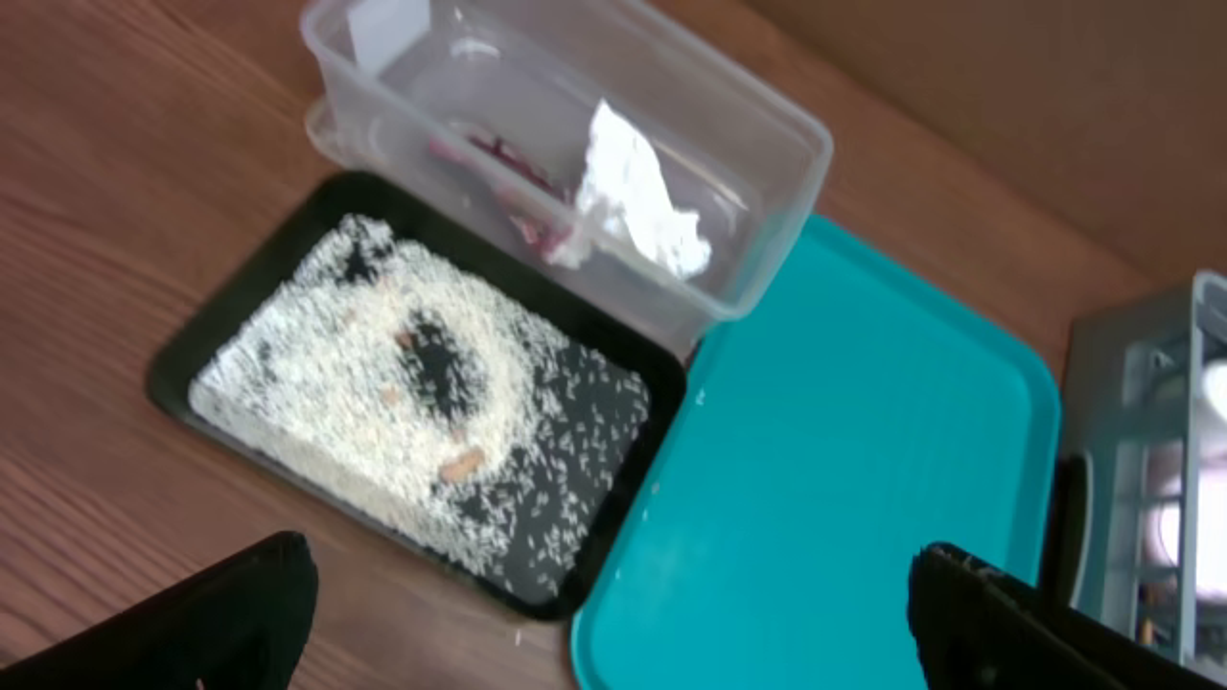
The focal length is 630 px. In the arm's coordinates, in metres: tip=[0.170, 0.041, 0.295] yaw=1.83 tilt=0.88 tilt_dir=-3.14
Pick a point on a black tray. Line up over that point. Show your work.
Black tray: at (355, 192)
Spot straight below the gripper: (461, 588)
Gap right in the image ≈ -0.094 m
Gap up in the image ≈ 0.245 m
Image right, in the arm's axes = (cos(yaw), sin(yaw)) = (cos(1.83), sin(1.83)) = (-0.256, 0.967)
Image up, in the arm's axes = (-sin(yaw), cos(yaw)) = (-0.967, -0.256)
Move = gap right * image right + gap up * image up = -0.094 * (-0.256, 0.967) + 0.245 * (-0.967, -0.256) = (-0.213, -0.154) m
New position = tip + move = (0.170, 0.041) + (-0.213, -0.154) = (-0.043, -0.113) m
Distance to move = sqrt((-0.213)^2 + (-0.154)^2) = 0.263 m
Already lined up (within 0.02 m)? 0.263 >= 0.02, so no
